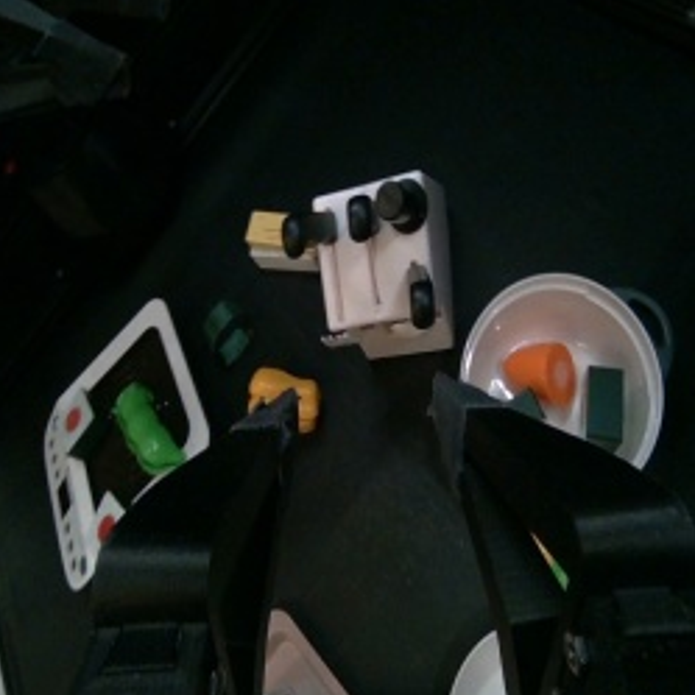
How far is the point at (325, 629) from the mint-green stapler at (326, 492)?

I don't see any mint-green stapler in this image.

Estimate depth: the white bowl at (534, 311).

Around 30.6 centimetres.

